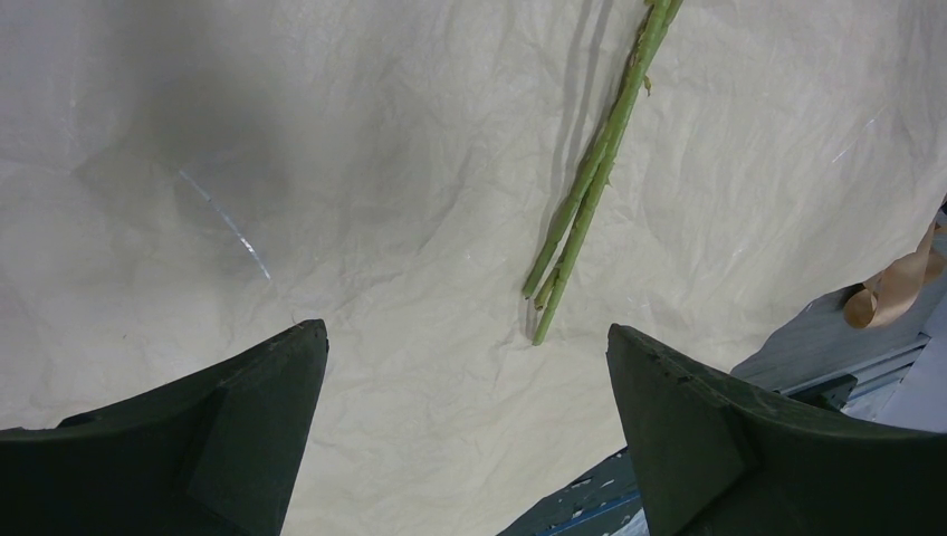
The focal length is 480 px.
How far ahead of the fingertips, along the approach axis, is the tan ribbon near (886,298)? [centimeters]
16.0 cm.
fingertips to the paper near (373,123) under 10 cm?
Yes.
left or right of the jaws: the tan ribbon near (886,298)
Right.
